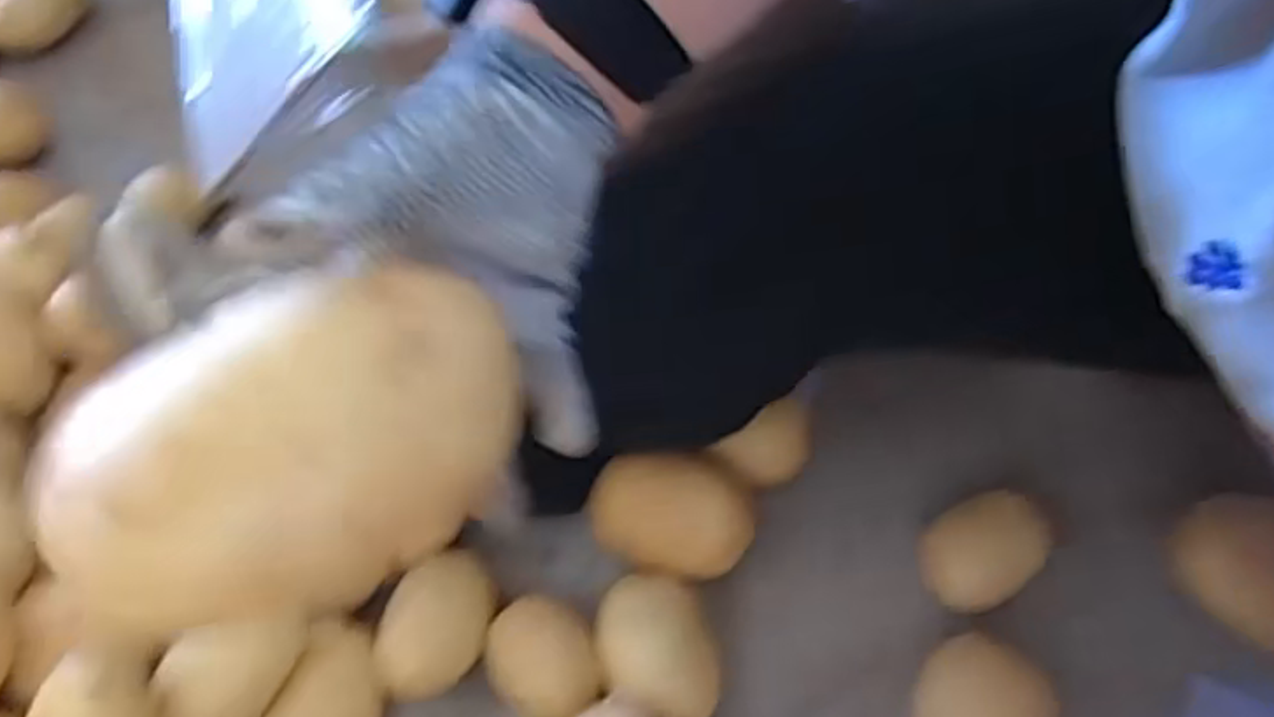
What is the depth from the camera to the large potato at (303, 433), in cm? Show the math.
Edge pixels: (50, 576), (508, 338)
True span across the view ≈ 13.4 cm
Span in pixels = sqrt((508 - 50)^2 + (576 - 338)^2) = 516 px
Focal length ≈ 1010 px
Distance = focal length * true span / span in pixels = 1010 * 13.4 / 516 = 26.2 cm
